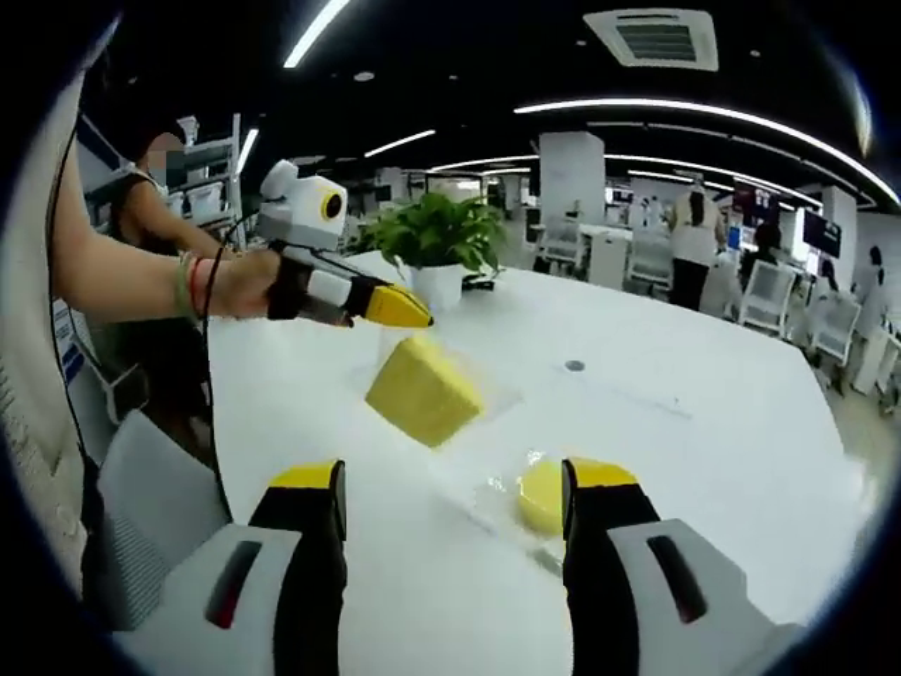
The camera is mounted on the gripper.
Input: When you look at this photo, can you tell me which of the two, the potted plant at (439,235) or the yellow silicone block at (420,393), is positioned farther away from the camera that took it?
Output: the potted plant
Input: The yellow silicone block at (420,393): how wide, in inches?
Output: about 3.2 in
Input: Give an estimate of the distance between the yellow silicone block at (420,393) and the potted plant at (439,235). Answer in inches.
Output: about 22.3 in
